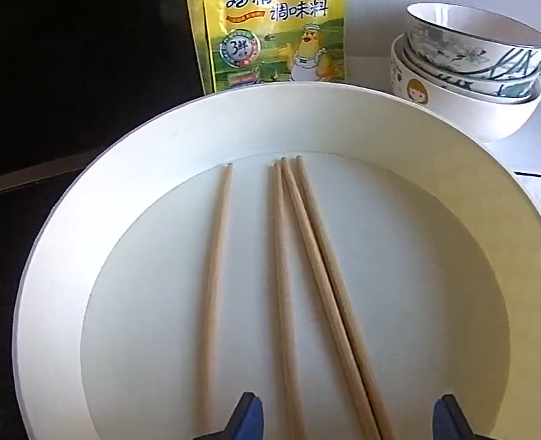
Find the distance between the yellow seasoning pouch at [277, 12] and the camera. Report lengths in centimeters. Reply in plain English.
Looking through the camera, the yellow seasoning pouch at [277, 12] is about 33.8 cm away.
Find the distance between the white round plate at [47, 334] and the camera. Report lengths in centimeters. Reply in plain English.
Looking through the camera, the white round plate at [47, 334] is about 19.5 cm away.
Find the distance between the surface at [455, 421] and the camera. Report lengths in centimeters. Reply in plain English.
Looking through the camera, the surface at [455, 421] is about 8.7 cm away.
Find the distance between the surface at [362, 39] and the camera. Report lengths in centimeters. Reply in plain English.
Looking through the camera, the surface at [362, 39] is about 36.8 cm away.
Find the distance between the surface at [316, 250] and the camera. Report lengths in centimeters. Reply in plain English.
Looking through the camera, the surface at [316, 250] is about 24.3 cm away.
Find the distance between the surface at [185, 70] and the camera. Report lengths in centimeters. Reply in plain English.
Looking through the camera, the surface at [185, 70] is about 31.6 cm away.
